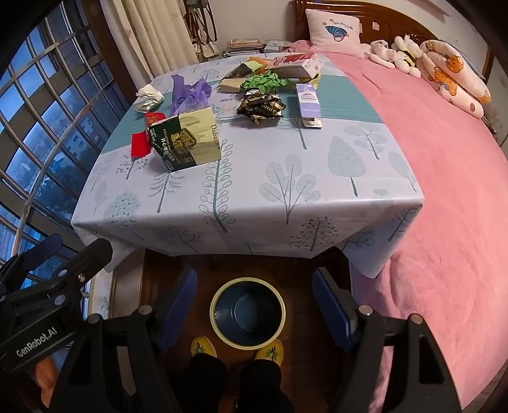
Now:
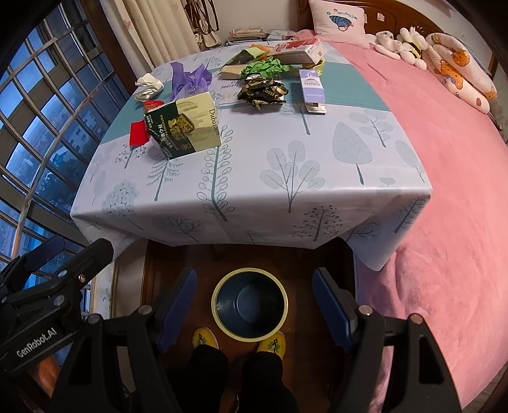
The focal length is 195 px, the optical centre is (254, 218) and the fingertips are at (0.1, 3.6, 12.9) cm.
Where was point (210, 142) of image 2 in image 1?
[211, 156]
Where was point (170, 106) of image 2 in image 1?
[173, 121]
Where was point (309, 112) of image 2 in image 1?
[305, 127]
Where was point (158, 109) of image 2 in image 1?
[161, 123]
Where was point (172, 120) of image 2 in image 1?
[175, 135]
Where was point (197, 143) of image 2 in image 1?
[198, 157]
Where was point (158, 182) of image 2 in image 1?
[160, 194]
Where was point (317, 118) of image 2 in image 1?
[313, 132]
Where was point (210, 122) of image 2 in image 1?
[211, 137]
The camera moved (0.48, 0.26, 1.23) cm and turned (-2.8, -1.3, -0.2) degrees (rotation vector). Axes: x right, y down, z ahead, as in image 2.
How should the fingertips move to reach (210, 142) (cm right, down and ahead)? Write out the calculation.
Match in image 1: (211, 156)
Lens distortion: small
Corrected for the turn = (211, 156) rotated by (2.8, 1.3, 0.2) degrees = (215, 146)
Shift in x = 215 - 210 = 5 px, too small to triangulate
Estimated depth: about 25.0 cm
Right of the camera: about -6.0 cm
Down from the camera: about -10.4 cm
Offset = (right, down, depth) - fingertips = (-6.0, -10.4, 25.0) - (0.1, 3.6, 12.9) = (-6.1, -14.0, 12.1) cm
Between the fingers? no
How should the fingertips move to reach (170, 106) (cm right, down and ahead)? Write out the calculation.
Match in image 1: (173, 121)
Lens distortion: too large to triangulate
Estimated depth: about 19.9 cm
Right of the camera: about -10.5 cm
Down from the camera: about -14.0 cm
Offset = (right, down, depth) - fingertips = (-10.5, -14.0, 19.9) - (0.1, 3.6, 12.9) = (-10.6, -17.6, 7.0) cm
Between the fingers? no
